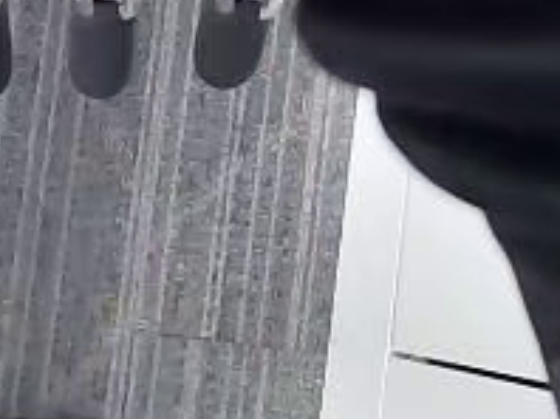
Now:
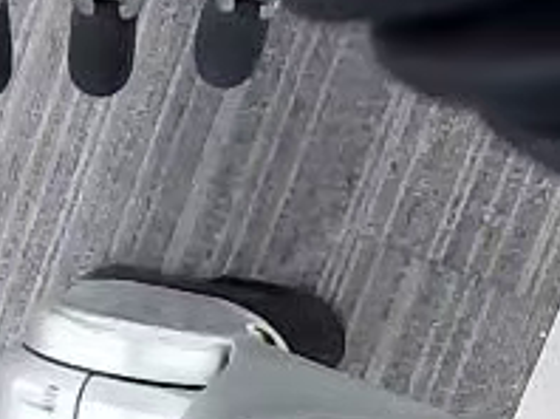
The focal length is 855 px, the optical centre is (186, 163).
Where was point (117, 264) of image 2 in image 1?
out of view
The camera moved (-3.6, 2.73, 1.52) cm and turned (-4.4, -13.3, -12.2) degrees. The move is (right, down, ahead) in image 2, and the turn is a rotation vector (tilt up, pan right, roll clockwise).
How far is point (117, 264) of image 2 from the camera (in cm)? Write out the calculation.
Same point in image 1: out of view, so can't triangulate
Depth ≈ 61.3 cm
